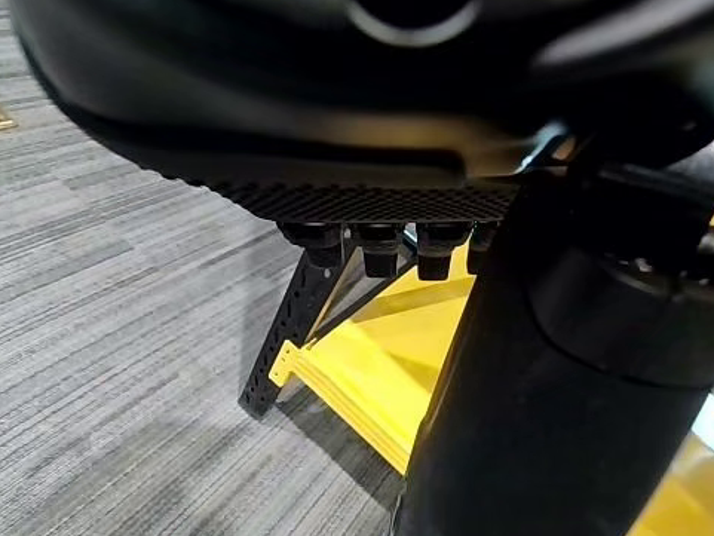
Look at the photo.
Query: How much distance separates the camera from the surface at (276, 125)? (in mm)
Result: The surface at (276, 125) is at a depth of 57 mm.
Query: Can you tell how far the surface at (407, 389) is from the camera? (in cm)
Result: Along the camera's viewing axis, the surface at (407, 389) is 53.8 cm out.
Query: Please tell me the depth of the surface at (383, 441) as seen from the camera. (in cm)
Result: Looking through the camera, the surface at (383, 441) is about 51.6 cm away.
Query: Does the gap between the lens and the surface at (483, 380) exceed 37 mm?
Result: Yes.
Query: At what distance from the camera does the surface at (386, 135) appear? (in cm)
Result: The surface at (386, 135) sits 5.8 cm from the camera.
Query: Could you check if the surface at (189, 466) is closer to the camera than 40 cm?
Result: No.
